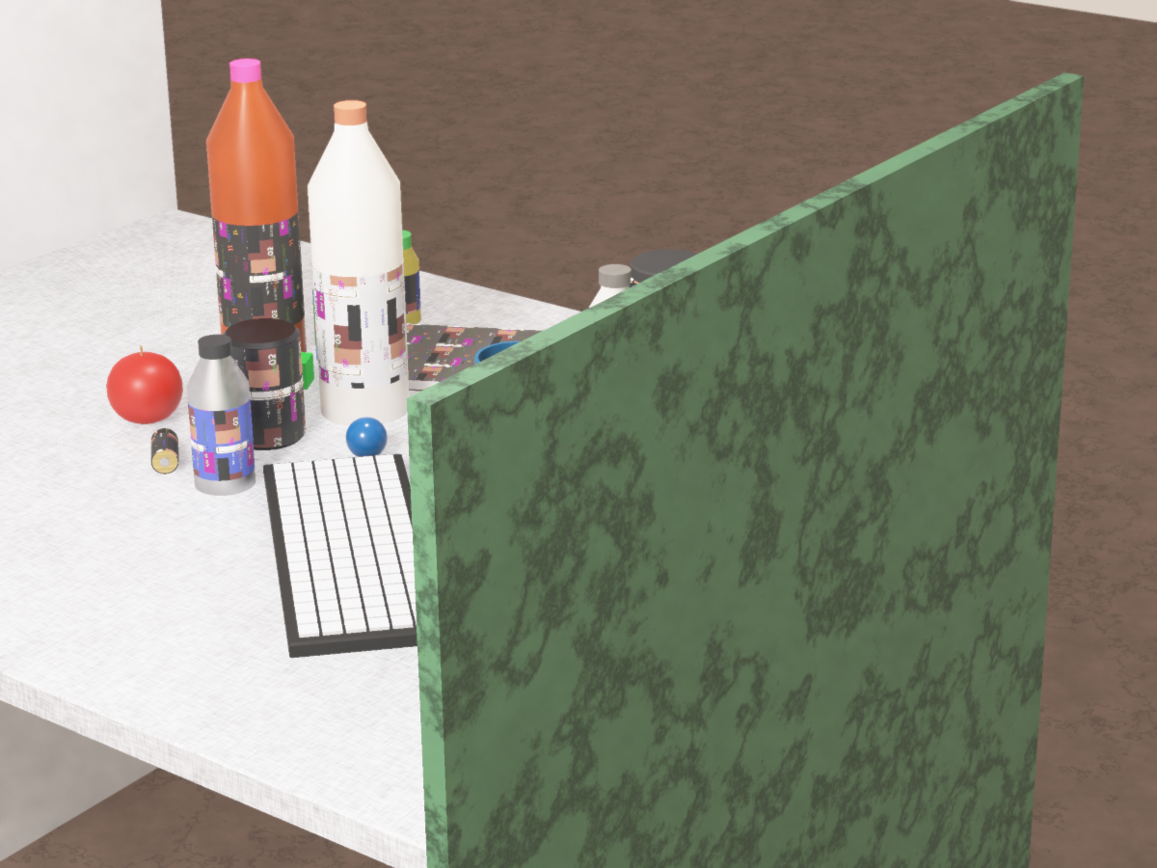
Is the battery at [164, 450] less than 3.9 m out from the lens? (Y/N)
Y.

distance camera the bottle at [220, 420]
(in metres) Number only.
2.28

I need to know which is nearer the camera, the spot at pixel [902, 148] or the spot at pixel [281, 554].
spot at pixel [281, 554]

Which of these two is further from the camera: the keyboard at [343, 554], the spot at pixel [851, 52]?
spot at pixel [851, 52]

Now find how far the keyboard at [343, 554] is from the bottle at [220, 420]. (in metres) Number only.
0.21

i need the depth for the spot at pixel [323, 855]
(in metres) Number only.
3.10

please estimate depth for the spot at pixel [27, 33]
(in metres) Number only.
2.83

